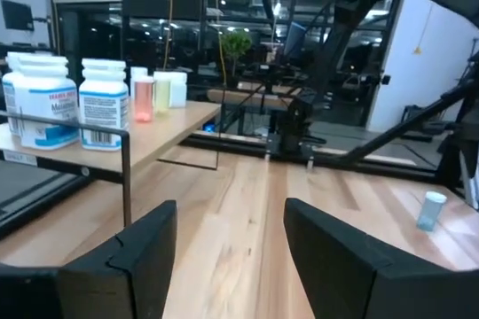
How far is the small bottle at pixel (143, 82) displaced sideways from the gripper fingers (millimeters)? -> 93 mm to the left, more or less.
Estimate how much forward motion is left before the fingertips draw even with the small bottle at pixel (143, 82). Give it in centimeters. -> About 30 cm.
